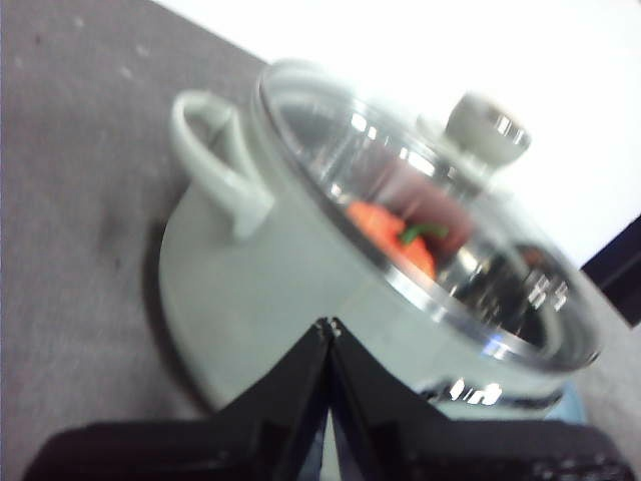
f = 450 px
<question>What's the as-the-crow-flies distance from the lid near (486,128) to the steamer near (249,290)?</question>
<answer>14.5 centimetres</answer>
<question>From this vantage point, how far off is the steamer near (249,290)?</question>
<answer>20.9 centimetres</answer>
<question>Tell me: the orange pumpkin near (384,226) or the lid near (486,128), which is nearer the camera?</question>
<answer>The lid</answer>
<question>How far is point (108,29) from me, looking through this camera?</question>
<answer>50.1 centimetres</answer>
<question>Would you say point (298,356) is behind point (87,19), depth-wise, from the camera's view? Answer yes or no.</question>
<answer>No</answer>
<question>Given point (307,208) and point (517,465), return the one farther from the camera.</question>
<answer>Point (307,208)</answer>
